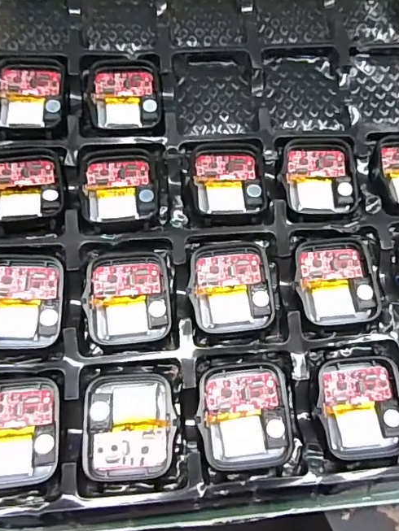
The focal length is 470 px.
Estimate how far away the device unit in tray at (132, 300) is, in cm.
21.6
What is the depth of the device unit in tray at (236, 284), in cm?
22.1
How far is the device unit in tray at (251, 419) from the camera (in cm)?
20.0
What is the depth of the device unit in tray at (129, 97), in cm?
25.2
